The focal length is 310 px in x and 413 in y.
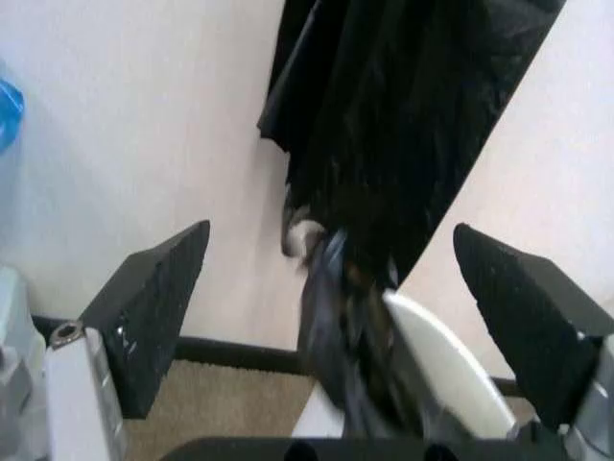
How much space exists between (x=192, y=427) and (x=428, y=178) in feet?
1.680

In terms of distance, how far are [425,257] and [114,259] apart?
1.853ft

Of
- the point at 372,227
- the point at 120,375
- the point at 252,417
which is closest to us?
the point at 120,375

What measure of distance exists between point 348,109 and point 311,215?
137 mm

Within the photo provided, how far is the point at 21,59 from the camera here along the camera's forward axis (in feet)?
1.191

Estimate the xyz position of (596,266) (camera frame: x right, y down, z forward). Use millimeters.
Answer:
(686, 60, 730)

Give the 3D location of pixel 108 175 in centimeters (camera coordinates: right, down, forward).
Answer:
(-27.9, -6.1, 44.3)

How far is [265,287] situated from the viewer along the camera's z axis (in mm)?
592

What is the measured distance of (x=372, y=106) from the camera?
43.0cm

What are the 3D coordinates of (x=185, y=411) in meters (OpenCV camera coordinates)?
(-0.221, 0.250, 0.578)

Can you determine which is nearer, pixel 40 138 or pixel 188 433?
pixel 40 138

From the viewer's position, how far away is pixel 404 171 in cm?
44.1

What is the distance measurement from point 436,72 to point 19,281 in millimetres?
632

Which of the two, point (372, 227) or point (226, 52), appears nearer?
point (226, 52)

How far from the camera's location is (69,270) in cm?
50.2

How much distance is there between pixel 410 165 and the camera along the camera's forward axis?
43.5 cm

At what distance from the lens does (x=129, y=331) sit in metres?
0.078

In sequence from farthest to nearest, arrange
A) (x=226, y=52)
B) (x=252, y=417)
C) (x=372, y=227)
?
1. (x=252, y=417)
2. (x=372, y=227)
3. (x=226, y=52)

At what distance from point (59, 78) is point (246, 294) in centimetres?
36.6

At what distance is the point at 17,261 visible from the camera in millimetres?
479

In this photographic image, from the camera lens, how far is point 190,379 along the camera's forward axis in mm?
617

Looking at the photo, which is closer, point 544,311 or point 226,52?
point 544,311

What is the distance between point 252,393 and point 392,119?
48.7 cm
